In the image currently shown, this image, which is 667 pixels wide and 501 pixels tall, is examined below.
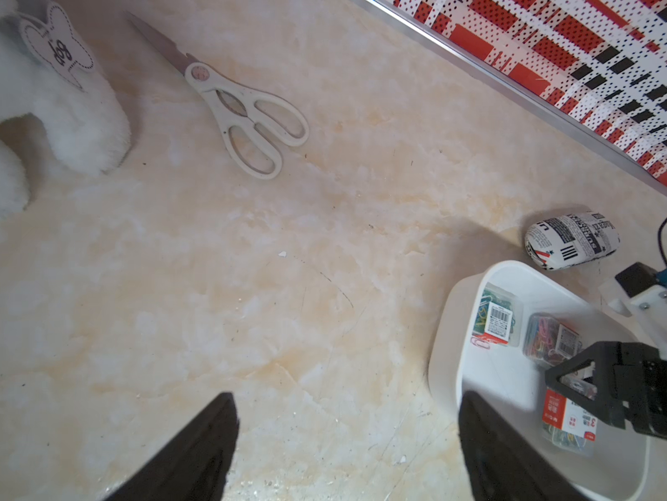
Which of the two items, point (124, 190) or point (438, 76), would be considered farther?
point (438, 76)

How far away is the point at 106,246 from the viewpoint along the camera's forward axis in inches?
9.49

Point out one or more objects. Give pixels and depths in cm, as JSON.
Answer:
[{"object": "bright-clip case", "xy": [548, 342], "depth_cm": 32.2}, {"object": "barcode case", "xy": [496, 319], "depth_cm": 29.7}, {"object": "loose clip", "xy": [481, 345], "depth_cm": 31.5}, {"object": "printed pouch", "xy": [571, 240], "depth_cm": 33.6}]

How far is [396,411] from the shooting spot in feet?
0.92

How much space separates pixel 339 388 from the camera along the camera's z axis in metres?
0.27

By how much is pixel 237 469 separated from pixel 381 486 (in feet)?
0.44

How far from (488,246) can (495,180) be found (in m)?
0.09

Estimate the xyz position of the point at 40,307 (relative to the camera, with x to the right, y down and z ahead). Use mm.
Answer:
(-222, 41, 224)

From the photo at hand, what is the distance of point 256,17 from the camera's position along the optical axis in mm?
311

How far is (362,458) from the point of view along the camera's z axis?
265 mm

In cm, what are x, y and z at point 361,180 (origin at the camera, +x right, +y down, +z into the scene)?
(3.2, -7.4, 31.3)

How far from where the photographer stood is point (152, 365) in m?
0.24

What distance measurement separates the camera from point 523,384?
322mm

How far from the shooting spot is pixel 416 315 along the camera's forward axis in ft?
0.99

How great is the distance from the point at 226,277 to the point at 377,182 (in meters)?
0.18

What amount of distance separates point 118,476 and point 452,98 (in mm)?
499

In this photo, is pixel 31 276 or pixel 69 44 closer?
pixel 69 44

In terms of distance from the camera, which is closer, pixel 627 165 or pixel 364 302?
pixel 364 302
